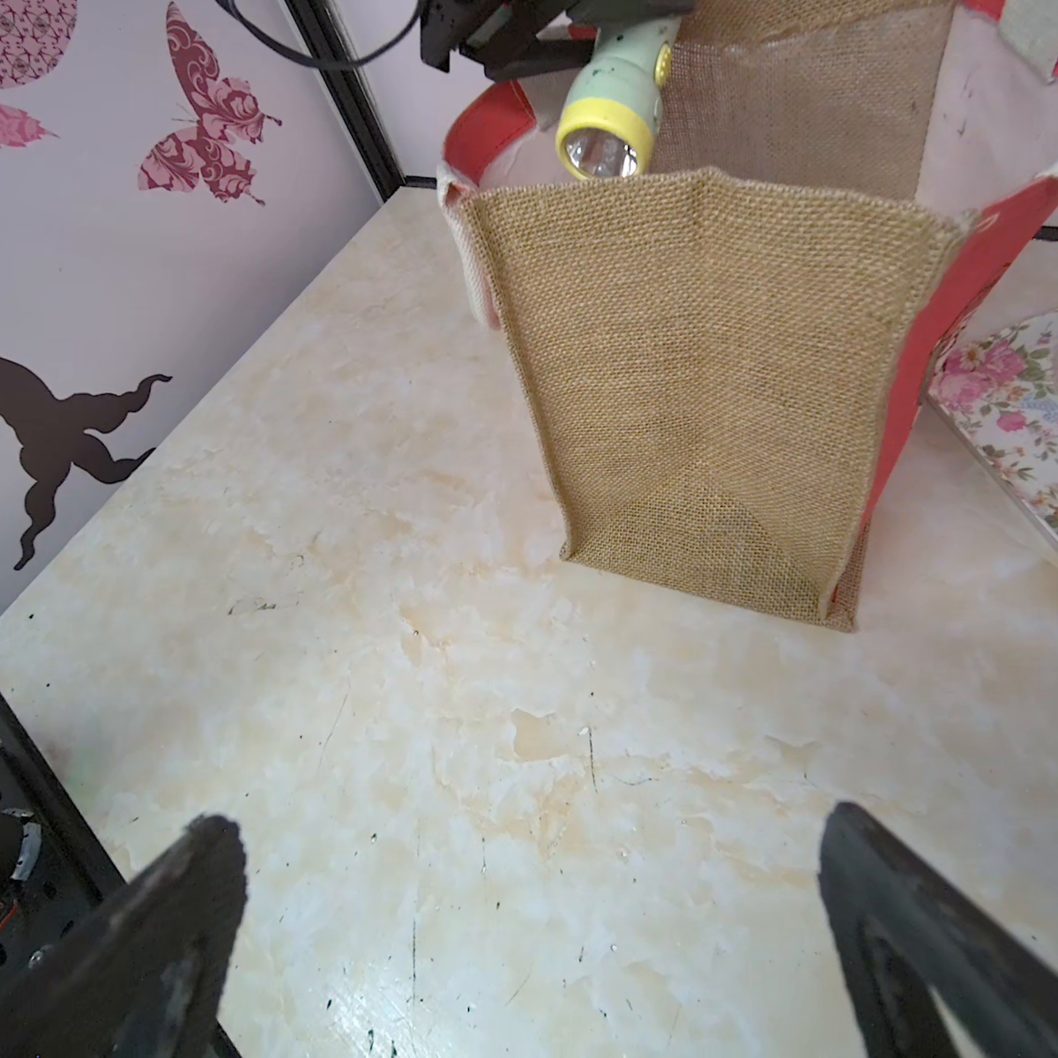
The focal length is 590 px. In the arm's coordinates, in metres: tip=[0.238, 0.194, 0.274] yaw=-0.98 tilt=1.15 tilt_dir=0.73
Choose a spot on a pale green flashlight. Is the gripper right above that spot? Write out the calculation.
Pale green flashlight: at (609, 110)
Going straight down, the gripper lands at: (689, 959)
Offset right in the image ≈ 0.031 m, ignoring height (the point only appears left of the landing spot because of the viewpoint)
Offset up in the image ≈ 0.276 m
Image right, in the arm's axes = (cos(yaw), sin(yaw)) = (cos(-0.98), sin(-0.98)) = (0.557, -0.830)
Image up, in the arm's axes = (-sin(yaw), cos(yaw)) = (0.830, 0.557)
Move = offset right × image right + offset up × image up = 0.031 × (0.557, -0.830) + 0.276 × (0.830, 0.557) = (0.246, 0.128) m
Target = tip + move = (0.238, 0.194) + (0.246, 0.128) = (0.484, 0.322) m
Distance to move = √(0.246² + 0.128²) = 0.277 m
Lined up (within 0.02 m)? 0.277 ≥ 0.02, so no
